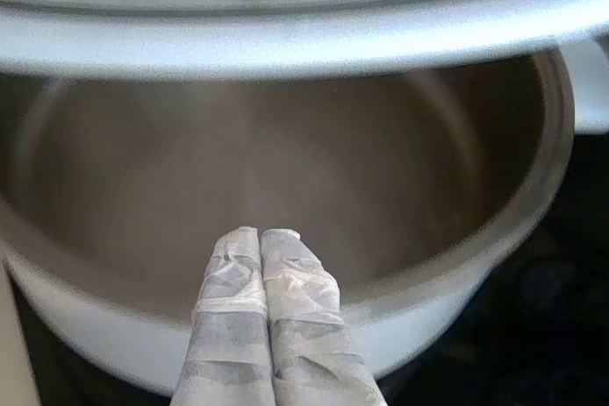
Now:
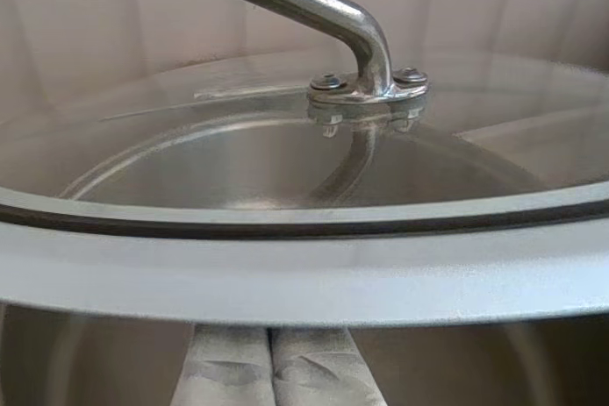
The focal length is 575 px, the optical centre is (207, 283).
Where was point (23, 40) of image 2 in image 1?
out of view
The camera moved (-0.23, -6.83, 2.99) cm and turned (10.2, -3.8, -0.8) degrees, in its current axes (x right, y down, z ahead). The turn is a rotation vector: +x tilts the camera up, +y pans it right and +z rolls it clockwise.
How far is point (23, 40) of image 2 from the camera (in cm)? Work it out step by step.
Match in image 1: out of view, so can't triangulate
Estimated depth ~ 39.7 cm
